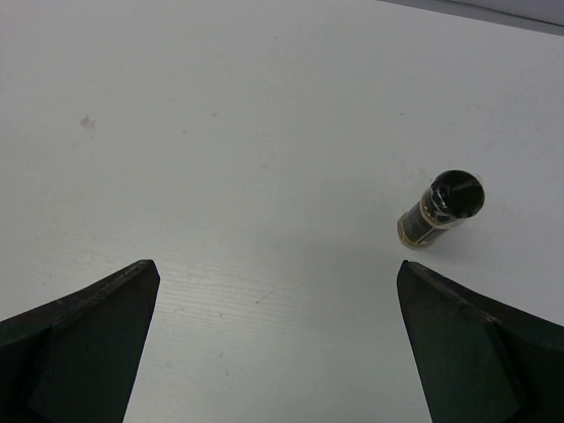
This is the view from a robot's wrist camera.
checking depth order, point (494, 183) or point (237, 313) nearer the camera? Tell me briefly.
Closer: point (237, 313)

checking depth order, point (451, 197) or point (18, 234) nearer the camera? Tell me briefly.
Closer: point (451, 197)

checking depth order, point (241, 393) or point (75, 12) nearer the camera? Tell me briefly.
Closer: point (241, 393)

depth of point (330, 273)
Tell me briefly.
39.1 cm or so.

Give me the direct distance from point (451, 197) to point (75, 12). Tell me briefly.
Straight line: 48.3 cm.

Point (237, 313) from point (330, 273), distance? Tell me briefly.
roughly 9.7 cm

